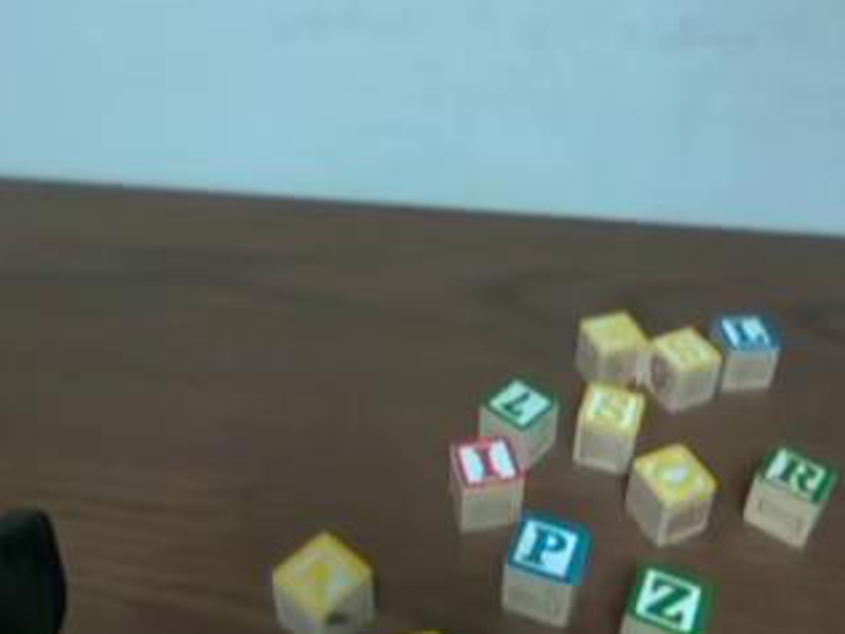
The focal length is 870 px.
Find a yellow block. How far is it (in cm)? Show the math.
Position in the image: (324, 587)
Edges: (287, 557), (359, 629)
Size in the image = √((359 − 287)² + (629 − 557)²) = 102 px
True size ≈ 4.3 cm
Depth = focal length × true size / size in the image = 870 × 4.3 / 102 = 36.7 cm
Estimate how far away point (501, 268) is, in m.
0.595
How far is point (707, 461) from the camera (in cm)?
45.4
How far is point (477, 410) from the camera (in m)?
0.482
